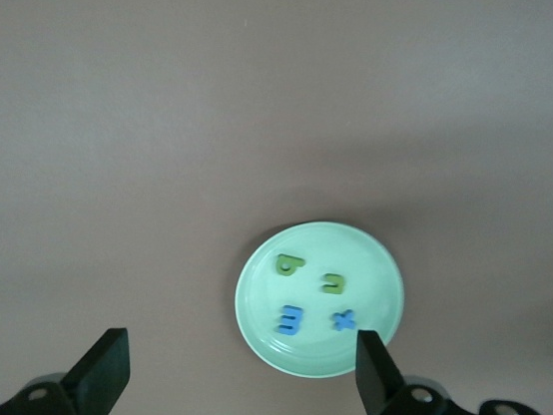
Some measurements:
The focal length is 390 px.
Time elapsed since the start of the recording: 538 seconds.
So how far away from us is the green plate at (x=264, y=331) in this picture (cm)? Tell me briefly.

Roughly 49 centimeters from the viewpoint.

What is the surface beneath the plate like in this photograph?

The plate rests on a plain, smooth, greyish surface.

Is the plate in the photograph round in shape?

Yes, it is round.

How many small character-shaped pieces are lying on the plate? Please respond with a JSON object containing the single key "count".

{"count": 4}

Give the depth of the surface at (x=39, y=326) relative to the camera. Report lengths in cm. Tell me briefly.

Looks like 48 centimeters.

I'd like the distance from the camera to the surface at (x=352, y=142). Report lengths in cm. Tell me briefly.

Maybe 46 centimeters.

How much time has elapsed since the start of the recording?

538 seconds

